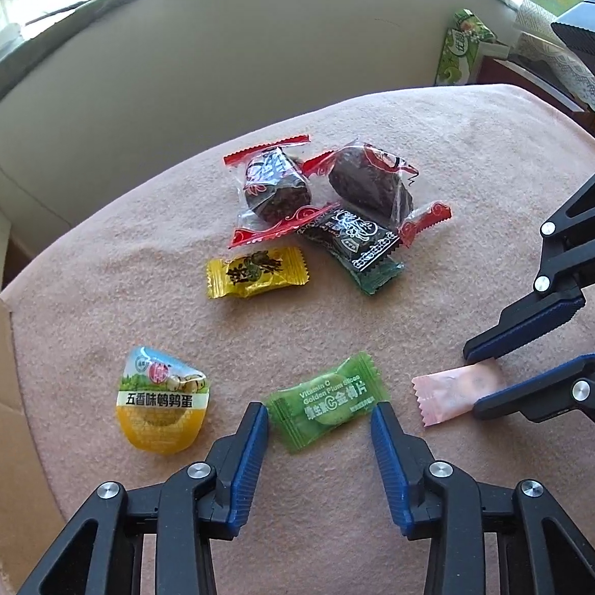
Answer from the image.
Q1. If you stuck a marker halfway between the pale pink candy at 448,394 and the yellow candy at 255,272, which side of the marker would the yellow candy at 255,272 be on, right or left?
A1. Left.

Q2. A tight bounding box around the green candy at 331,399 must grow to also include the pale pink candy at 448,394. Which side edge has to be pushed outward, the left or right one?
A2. Right.

